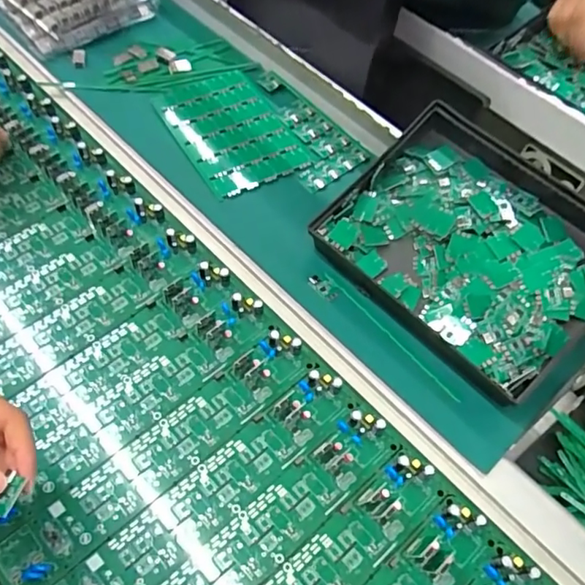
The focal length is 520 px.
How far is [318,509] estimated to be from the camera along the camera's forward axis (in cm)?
37.5

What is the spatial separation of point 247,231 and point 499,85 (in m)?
0.336

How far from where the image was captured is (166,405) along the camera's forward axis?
410mm

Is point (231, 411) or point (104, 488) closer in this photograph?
point (104, 488)

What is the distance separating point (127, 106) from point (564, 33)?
20.02 inches

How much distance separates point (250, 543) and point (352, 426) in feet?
0.394

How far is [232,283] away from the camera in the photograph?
479 millimetres

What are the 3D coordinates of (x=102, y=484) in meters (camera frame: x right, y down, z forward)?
(-0.144, 0.146, 0.369)

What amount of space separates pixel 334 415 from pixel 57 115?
44.7cm

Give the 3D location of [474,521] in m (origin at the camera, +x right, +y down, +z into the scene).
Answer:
(0.134, 0.170, 0.371)

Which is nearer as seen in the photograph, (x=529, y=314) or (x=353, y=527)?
(x=353, y=527)

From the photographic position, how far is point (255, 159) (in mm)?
560

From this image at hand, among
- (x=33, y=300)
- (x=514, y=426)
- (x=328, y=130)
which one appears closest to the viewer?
(x=514, y=426)

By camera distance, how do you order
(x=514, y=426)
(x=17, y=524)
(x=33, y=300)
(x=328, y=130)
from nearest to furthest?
(x=17, y=524) < (x=514, y=426) < (x=33, y=300) < (x=328, y=130)

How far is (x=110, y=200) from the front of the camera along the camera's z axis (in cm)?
53.2

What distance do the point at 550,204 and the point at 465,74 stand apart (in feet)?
0.809

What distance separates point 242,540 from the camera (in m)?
0.357

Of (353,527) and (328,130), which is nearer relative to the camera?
(353,527)

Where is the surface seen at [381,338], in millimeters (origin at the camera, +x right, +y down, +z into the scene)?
(77, 42, 455)

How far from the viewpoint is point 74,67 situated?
62.6 cm

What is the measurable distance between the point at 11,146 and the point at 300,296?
1.139 feet

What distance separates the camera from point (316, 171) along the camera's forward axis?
0.560m

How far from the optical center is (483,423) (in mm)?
415
